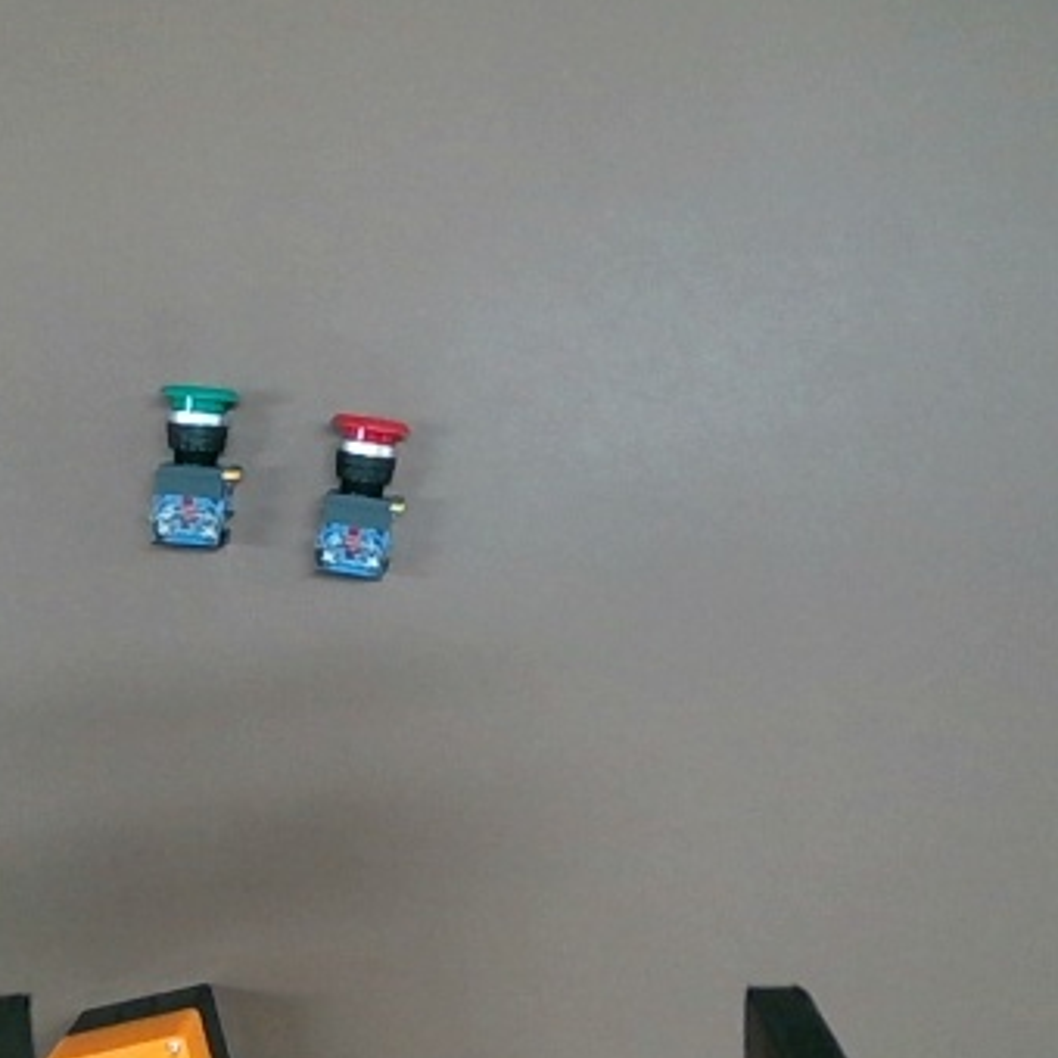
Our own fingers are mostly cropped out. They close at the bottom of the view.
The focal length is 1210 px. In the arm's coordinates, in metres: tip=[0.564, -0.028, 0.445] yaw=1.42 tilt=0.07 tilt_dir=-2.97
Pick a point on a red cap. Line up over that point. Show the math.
Red cap: at (362, 427)
Spot straight below the gripper: (462, 648)
Gap right in the image ≈ -0.046 m
Gap up in the image ≈ 0.110 m
Image right, in the arm's axes = (cos(yaw), sin(yaw)) = (cos(1.42), sin(1.42)) = (0.150, 0.989)
Image up, in the arm's axes = (-sin(yaw), cos(yaw)) = (-0.989, 0.150)
Move = gap right × image right + gap up × image up = -0.046 × (0.150, 0.989) + 0.110 × (-0.989, 0.150) = (-0.116, -0.029) m
Target = tip + move = (0.564, -0.028) + (-0.116, -0.029) = (0.448, -0.057) m
Distance to move = √((-0.116)² + (-0.029)²) = 0.120 m
Lined up before the move (within 0.02 m)? 0.120 ≥ 0.02, so no
